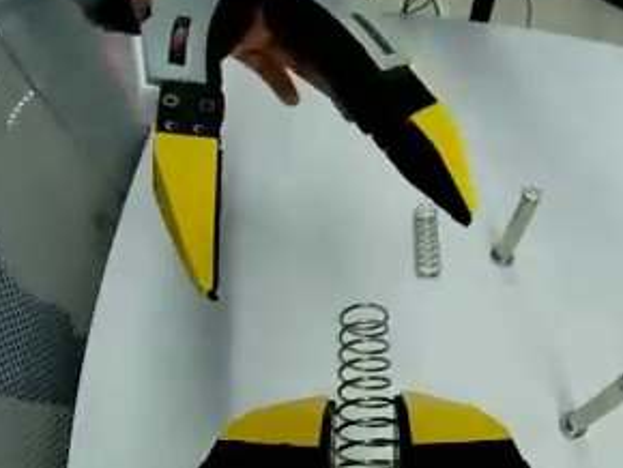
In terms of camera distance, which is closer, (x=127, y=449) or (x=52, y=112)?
(x=127, y=449)

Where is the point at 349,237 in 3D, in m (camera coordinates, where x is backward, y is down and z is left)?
(-0.286, 0.002, -0.024)

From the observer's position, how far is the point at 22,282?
223 millimetres

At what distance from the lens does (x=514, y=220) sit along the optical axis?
0.249 meters

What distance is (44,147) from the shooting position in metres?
0.256

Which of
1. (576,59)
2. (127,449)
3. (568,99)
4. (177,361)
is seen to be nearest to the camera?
(127,449)

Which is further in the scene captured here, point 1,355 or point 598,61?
point 598,61

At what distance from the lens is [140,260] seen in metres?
0.265

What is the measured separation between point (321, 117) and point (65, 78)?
8.29 inches

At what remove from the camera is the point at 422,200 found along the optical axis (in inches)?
12.27

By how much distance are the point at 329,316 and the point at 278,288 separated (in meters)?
0.034

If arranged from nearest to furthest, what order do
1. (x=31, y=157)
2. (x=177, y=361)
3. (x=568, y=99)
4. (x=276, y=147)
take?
(x=177, y=361), (x=31, y=157), (x=276, y=147), (x=568, y=99)

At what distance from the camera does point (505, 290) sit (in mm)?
260

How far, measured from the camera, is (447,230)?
29.3cm

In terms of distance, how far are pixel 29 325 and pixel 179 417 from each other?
0.104 metres

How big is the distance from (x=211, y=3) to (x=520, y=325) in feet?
0.761

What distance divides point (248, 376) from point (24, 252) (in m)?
0.148

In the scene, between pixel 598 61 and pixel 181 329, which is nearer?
pixel 181 329

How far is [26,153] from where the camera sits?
0.241 m

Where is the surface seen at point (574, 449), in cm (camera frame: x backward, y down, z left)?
(-18.8, 11.5, -13.2)

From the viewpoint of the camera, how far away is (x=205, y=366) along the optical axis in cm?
22.2

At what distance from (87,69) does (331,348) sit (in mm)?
269

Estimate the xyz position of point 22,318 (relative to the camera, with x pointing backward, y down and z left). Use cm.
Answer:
(-21.6, 5.0, 16.2)
